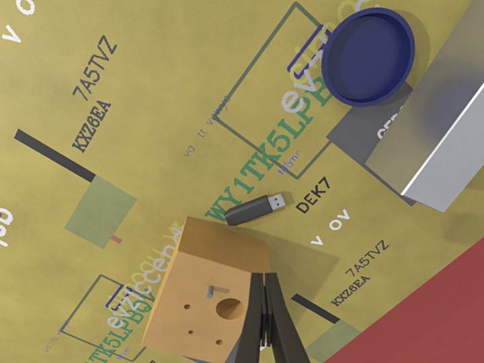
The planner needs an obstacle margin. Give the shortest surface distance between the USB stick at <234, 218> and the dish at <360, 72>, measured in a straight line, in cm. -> 8.5
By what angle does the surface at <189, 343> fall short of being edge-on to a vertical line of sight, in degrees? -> 90
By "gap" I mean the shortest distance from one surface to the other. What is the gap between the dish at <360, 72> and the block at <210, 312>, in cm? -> 13.7
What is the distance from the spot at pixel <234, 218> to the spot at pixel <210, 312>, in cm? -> 7.8
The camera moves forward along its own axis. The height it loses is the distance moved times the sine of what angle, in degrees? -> 66
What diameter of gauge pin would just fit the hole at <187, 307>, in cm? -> 0.6
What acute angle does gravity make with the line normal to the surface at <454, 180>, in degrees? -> 0
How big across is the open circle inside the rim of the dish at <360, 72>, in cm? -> 5.7
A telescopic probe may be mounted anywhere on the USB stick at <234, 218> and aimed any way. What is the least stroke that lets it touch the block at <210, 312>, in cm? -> 0.8
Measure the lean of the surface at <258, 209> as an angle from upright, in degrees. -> 89
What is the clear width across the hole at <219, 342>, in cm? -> 0.7
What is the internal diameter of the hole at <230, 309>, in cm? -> 2.4
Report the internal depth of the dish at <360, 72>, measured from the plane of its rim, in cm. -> 0.8
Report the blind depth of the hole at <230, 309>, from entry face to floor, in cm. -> 1.6
